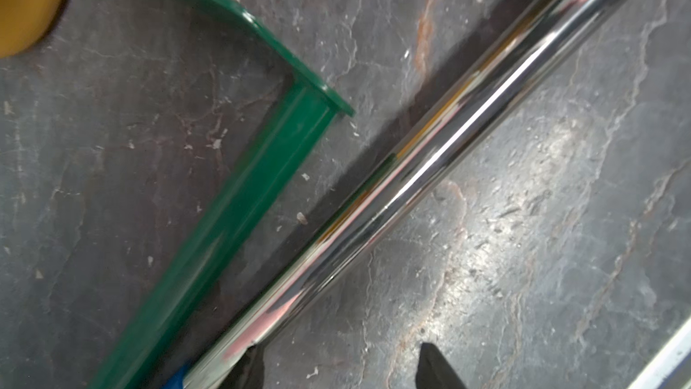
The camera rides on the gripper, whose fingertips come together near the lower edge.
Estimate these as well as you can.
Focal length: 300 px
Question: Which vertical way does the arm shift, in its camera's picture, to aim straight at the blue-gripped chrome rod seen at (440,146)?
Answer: up

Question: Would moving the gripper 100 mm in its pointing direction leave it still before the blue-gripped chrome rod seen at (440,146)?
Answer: no

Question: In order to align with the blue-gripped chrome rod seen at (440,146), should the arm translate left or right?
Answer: right

